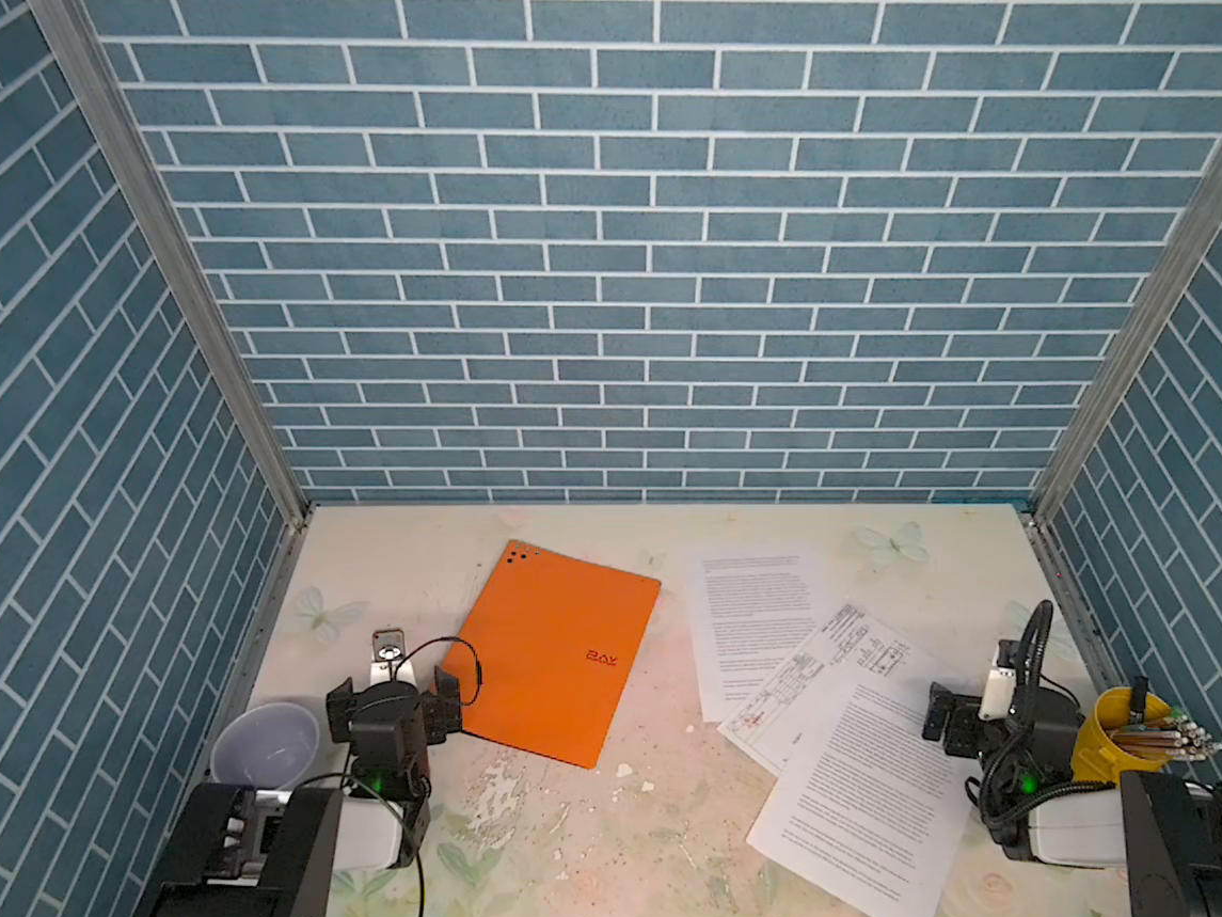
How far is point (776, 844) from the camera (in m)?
0.898
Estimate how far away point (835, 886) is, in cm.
86.8
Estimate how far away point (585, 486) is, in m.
1.259
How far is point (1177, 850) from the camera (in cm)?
48.4
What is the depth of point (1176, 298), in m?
0.980
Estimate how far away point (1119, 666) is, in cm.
110.6
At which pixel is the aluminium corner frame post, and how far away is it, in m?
(1155, 328), 1.017 m
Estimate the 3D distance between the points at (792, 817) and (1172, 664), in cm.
52.3
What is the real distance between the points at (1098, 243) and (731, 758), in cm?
77.0
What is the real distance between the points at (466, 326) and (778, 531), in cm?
54.9
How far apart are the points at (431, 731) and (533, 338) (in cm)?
53.0
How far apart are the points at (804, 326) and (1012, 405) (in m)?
0.348
